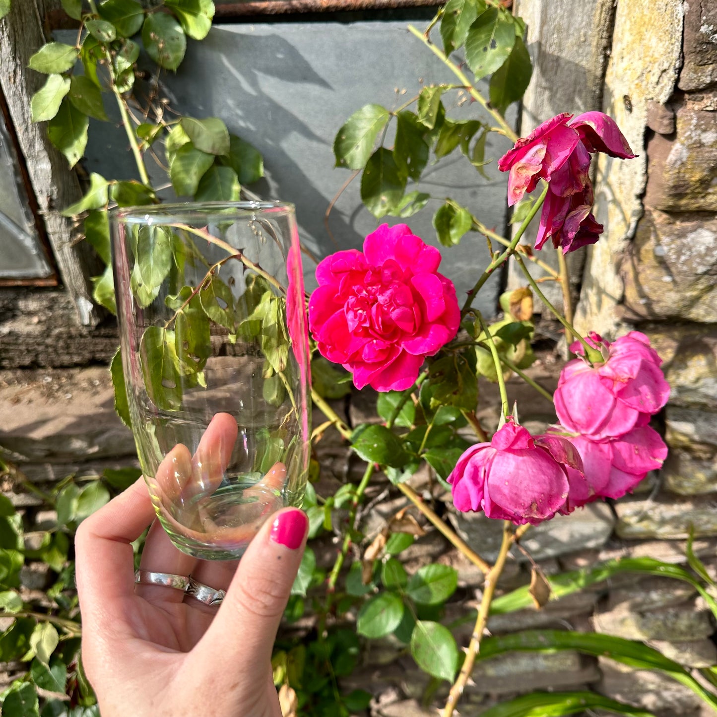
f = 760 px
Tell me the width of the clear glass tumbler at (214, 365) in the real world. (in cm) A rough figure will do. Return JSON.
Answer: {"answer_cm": 7}
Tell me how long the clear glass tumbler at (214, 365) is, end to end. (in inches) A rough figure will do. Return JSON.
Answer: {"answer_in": 5}
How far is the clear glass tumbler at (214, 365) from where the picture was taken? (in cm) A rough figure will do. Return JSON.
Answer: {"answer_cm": 29}
